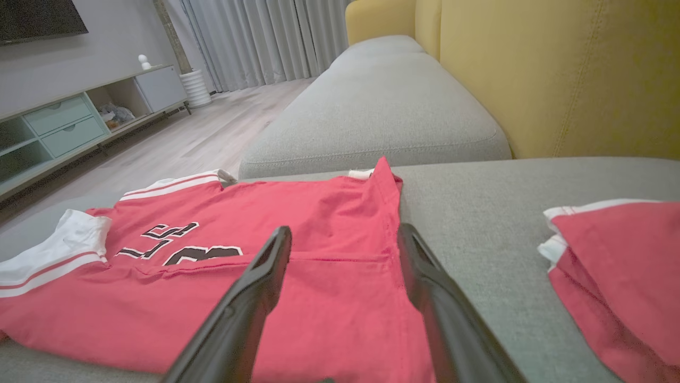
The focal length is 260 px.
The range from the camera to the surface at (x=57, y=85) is 187 cm.
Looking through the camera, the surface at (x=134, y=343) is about 17 cm away.
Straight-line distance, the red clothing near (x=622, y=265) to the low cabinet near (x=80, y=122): 265 cm.
